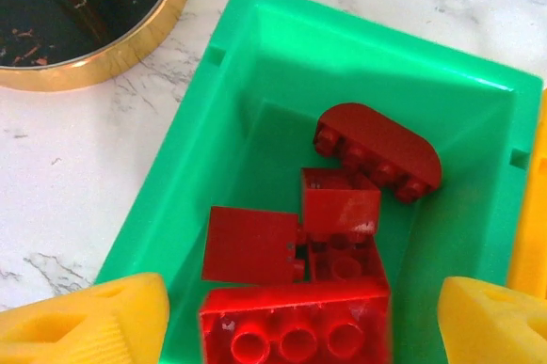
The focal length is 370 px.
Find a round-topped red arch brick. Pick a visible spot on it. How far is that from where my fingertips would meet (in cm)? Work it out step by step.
Where the fingertips would meet: pixel (303, 294), depth ~ 9.5 cm
Round-topped red arch brick: pixel (377, 149), depth ~ 17.0 cm
Forward = object depth - fingertip depth = 17.0 - 9.5 = 7.5 cm
Right of the fingertips ~ 3.4 cm
Down from the fingertips ~ -4.4 cm
Total distance = sqrt(forward**2 + right**2 + down**2) = sqrt(7.5**2 + 3.4**2 + (-4.4)**2) = 9.3 cm
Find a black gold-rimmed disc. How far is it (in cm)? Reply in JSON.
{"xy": [85, 2], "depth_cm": 19.7}
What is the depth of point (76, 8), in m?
0.20
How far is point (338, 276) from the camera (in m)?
0.16
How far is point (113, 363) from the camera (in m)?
0.07
